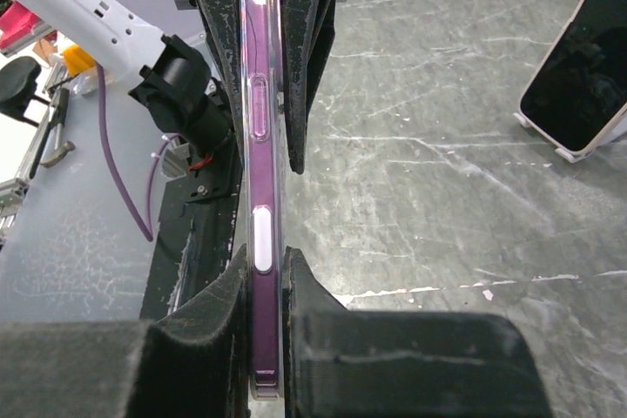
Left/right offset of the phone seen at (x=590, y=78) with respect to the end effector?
right 233 millimeters
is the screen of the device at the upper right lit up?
No, it's dark.
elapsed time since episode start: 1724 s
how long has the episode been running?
1724 s
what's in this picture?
A wrist-camera view of black gripper jaws around a slim purple-edged object seen side-on, with a dark-screened phone on a scuffed grey surface and a white and black robot arm at the upper left.
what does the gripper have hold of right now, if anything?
It's holding a slim purple-edged object that looks like a phone in a clear case, seen edge-on.
